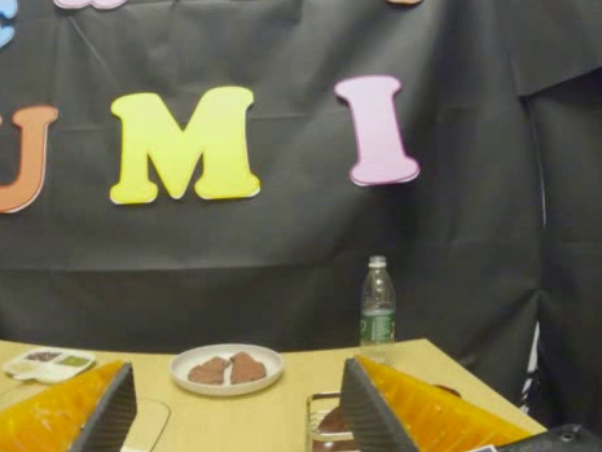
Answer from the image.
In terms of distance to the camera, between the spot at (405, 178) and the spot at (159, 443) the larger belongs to the spot at (405, 178).
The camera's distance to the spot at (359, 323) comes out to 38.7 in.
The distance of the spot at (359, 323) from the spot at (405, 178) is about 16.1 in.
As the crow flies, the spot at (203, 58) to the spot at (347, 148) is 17.4 in.
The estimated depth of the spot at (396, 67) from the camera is 38.8 in.
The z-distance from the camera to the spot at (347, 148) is 38.3 in.
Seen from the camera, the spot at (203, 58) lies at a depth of 37.4 in.
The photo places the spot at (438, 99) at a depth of 39.1 in.
